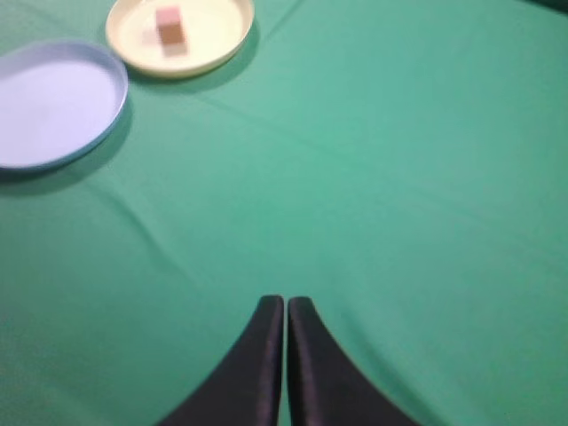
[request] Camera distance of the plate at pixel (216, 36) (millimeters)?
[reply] 571 millimeters
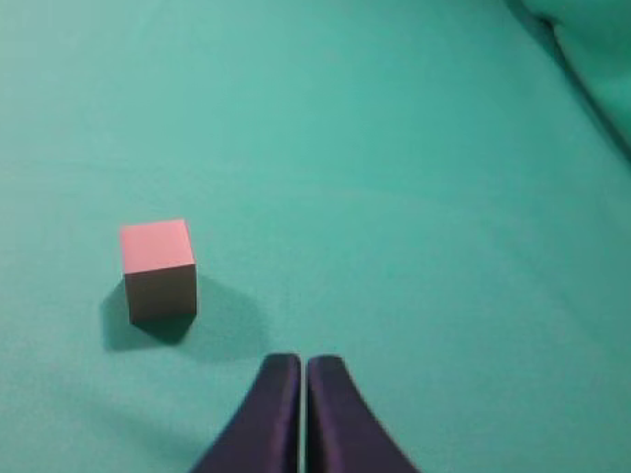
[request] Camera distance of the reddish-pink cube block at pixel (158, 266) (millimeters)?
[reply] 284 millimeters
